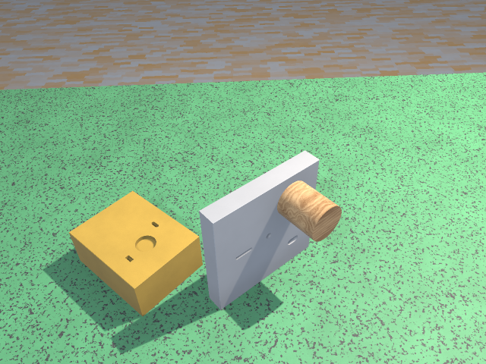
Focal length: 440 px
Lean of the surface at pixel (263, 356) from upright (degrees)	90
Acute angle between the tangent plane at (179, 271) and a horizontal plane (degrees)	90
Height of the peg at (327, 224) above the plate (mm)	50
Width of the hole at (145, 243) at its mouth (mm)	24
